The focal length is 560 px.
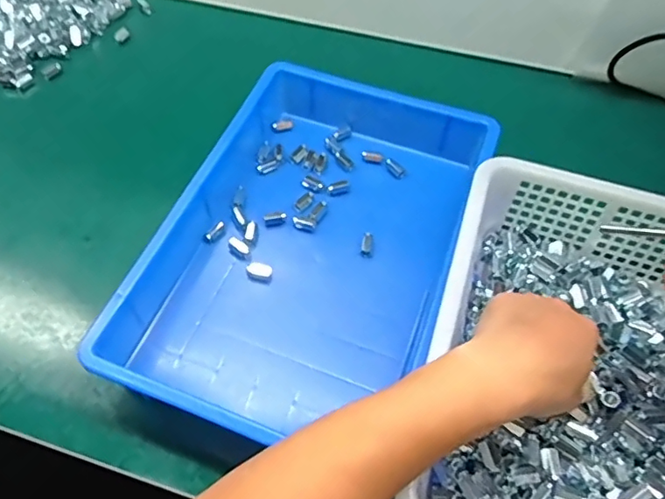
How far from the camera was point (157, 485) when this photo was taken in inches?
16.31

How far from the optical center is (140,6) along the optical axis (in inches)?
28.42

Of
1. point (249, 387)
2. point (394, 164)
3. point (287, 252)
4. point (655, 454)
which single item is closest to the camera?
point (655, 454)

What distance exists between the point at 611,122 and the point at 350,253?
1.221 ft

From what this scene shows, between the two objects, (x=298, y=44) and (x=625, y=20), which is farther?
(x=298, y=44)

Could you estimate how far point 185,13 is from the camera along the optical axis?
2.350 feet

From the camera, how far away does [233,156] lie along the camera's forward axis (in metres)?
0.55

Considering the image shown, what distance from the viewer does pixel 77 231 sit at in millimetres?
599

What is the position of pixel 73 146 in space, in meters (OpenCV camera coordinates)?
(-0.308, -0.122, 0.645)

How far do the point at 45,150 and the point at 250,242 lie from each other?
11.87 inches

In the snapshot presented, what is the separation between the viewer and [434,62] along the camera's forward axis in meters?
0.71

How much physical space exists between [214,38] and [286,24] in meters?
0.09

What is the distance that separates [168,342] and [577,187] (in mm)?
378

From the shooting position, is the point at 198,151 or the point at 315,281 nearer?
the point at 315,281

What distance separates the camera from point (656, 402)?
0.43 m

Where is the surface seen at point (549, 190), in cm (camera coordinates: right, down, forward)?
(18.8, -5.1, 49.5)

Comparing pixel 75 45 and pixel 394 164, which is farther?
pixel 75 45

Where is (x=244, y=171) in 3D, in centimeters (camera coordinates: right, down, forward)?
(-9.0, -8.0, 56.1)

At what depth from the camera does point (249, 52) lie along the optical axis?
0.68 metres

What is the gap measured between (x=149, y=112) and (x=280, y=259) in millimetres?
285

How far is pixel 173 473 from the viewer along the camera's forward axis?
0.42 m

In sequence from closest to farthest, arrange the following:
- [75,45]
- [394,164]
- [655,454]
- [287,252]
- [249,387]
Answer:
[655,454]
[249,387]
[287,252]
[394,164]
[75,45]

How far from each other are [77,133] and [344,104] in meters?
0.32
